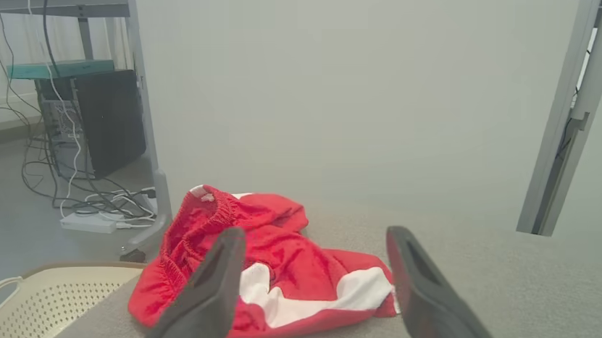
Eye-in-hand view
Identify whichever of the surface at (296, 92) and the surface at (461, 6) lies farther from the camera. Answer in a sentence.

The surface at (296, 92) is more distant.

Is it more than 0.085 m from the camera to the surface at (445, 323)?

No.

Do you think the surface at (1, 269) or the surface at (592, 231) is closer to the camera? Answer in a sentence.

That's the surface at (592, 231).

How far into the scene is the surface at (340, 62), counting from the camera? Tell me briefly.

Roughly 0.772 m.

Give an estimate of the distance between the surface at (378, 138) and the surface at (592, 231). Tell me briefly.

Looks like 0.472 m.

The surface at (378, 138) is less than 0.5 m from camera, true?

No.

